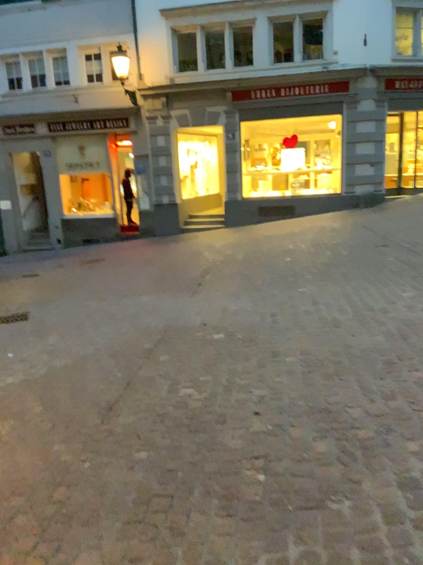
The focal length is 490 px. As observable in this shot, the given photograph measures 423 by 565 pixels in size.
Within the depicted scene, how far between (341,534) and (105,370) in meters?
2.56

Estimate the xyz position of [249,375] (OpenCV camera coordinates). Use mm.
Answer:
(260, 638, 3368)

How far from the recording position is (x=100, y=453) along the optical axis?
264cm

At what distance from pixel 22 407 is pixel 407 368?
2601 millimetres

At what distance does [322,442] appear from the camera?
237 cm

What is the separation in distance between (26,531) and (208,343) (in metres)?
2.34

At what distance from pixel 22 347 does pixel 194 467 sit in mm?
3108

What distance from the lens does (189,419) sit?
2.86 m

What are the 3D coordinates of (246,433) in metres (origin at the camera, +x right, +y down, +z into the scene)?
(0.19, 0.79, 2.58)

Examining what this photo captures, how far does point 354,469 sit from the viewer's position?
210 centimetres

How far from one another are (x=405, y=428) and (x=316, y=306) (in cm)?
245

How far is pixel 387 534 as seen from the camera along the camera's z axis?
172cm

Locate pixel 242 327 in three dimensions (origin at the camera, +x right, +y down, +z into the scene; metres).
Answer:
(0.29, 0.42, 4.55)

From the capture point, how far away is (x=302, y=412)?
271 cm

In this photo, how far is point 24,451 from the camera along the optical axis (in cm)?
282

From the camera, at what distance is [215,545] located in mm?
1819

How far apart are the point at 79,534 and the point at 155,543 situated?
1.13 feet

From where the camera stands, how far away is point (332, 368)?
3252 millimetres
